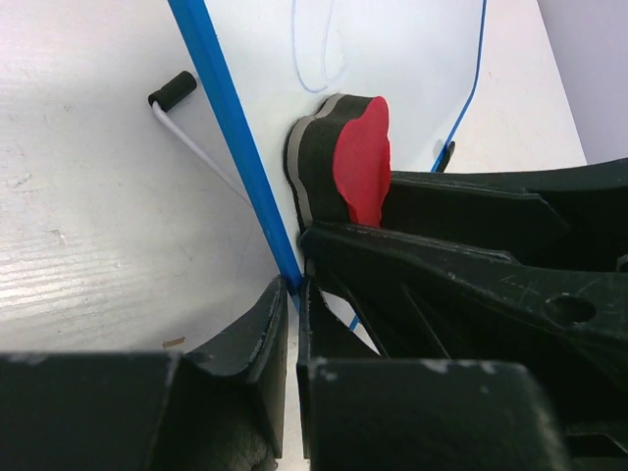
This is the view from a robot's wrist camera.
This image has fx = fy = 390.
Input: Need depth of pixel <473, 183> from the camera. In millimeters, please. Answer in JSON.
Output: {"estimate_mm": 133}
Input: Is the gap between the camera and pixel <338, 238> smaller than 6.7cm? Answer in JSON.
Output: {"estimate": false}
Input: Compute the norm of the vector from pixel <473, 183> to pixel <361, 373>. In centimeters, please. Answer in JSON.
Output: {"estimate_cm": 11.6}
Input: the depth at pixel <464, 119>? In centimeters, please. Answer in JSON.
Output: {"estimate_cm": 39.6}
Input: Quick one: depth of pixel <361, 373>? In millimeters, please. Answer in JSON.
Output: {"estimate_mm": 34}
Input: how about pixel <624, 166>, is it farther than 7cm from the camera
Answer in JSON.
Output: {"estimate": true}
